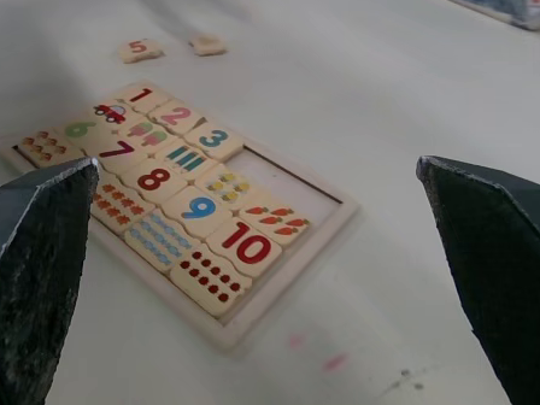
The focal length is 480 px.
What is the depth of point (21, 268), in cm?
6.6
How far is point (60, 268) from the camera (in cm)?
8.1
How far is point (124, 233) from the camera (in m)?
0.258
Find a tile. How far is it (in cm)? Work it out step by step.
Location: (206, 277)
Edge pixels: (182, 257), (236, 302)
Size in the image = sqrt((236 - 182)^2 + (302 - 257)^2) = 70 px
True size: about 3.6 cm
Depth = focal length * true size / size in the image = 480 * 3.6 / 70 = 24.7 cm
